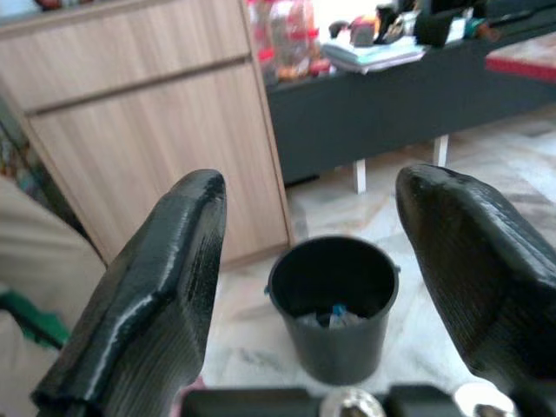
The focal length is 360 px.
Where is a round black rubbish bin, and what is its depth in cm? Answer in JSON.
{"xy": [340, 356], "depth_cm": 79.7}
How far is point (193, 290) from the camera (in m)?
0.065
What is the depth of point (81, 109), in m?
0.825
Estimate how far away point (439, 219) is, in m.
0.077
